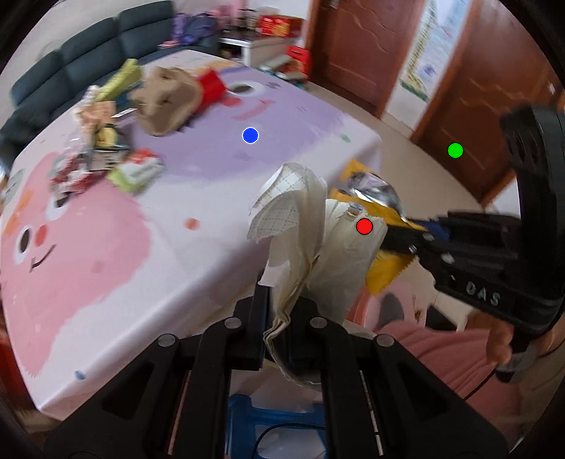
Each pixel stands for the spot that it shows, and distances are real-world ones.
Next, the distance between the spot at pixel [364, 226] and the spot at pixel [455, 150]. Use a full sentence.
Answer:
The real-world distance between the spot at pixel [364, 226] and the spot at pixel [455, 150] is approximately 2038 millimetres.
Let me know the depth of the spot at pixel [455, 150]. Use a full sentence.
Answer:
The estimated depth of the spot at pixel [455, 150] from the camera is 1334 millimetres.
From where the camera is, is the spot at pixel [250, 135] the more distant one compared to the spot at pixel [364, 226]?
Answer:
yes
